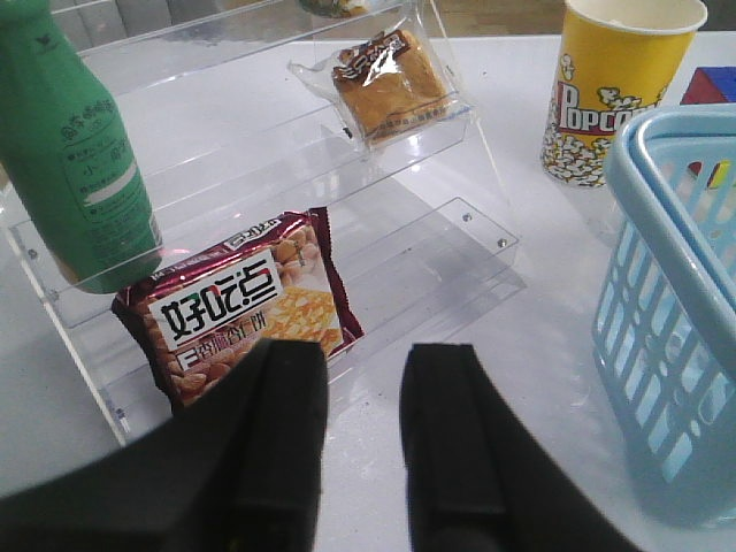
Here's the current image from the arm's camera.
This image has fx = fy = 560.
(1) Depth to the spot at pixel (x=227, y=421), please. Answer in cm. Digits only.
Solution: 8.3
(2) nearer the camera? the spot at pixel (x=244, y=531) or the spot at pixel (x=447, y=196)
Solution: spot at pixel (x=244, y=531)
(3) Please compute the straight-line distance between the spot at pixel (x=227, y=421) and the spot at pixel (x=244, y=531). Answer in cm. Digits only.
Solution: 1.6
